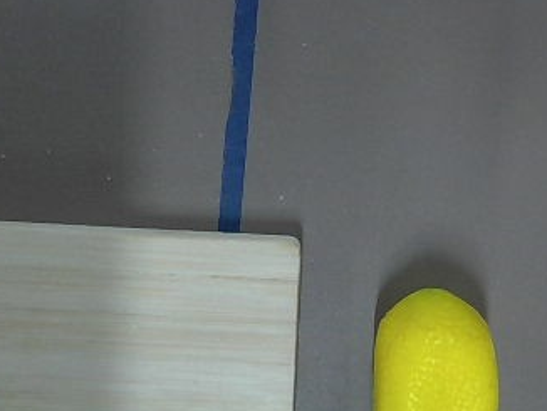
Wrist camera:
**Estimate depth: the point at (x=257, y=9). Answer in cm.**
33.8cm.

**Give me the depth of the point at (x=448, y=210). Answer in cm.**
34.3cm.

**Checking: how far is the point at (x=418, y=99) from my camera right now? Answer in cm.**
33.9cm.

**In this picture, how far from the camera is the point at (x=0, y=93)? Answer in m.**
0.350m.

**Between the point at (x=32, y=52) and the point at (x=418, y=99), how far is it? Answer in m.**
0.170m.

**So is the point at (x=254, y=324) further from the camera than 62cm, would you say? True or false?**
False.

